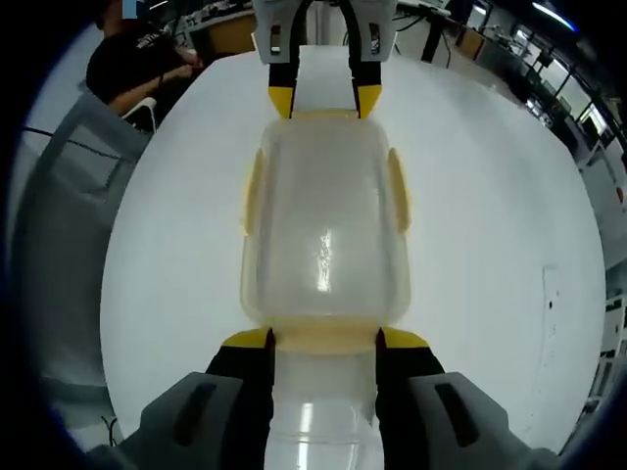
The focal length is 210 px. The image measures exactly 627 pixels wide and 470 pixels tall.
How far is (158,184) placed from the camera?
0.600 ft

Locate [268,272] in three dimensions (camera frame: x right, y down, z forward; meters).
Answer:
(-0.034, 0.022, 0.130)

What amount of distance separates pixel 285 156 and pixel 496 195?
24.0cm

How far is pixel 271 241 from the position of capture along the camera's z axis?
0.445 feet

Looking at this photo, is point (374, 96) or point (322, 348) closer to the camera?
point (322, 348)

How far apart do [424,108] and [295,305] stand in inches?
11.51

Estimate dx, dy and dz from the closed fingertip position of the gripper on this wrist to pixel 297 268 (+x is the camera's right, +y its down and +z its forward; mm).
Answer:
(-27, -36, 3)

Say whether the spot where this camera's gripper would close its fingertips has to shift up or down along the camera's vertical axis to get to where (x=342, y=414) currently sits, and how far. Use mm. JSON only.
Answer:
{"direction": "down", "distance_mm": 83}

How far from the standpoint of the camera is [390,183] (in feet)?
0.476

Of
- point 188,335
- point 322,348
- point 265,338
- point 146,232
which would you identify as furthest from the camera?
point 146,232

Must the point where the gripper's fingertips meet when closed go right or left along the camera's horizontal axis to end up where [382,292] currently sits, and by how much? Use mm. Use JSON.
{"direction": "right", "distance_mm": 28}

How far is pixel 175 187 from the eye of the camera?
180 millimetres

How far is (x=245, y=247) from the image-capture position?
15.7 centimetres

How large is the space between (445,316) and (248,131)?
269mm

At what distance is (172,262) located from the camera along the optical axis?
155mm

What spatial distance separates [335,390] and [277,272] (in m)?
0.100

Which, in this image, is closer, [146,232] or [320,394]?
[320,394]

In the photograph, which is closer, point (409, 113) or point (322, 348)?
point (322, 348)

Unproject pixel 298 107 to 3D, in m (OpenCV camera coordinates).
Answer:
(-0.028, -0.159, 0.214)

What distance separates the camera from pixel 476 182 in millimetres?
183

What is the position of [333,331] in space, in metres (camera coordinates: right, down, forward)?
(0.007, 0.054, 0.112)

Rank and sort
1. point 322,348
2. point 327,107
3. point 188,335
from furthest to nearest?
point 327,107 → point 188,335 → point 322,348

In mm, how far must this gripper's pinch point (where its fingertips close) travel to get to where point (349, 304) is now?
16

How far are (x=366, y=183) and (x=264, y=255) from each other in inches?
3.52

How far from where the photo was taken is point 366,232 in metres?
0.135

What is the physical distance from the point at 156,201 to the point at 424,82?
0.437 meters

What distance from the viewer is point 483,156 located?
0.198 m
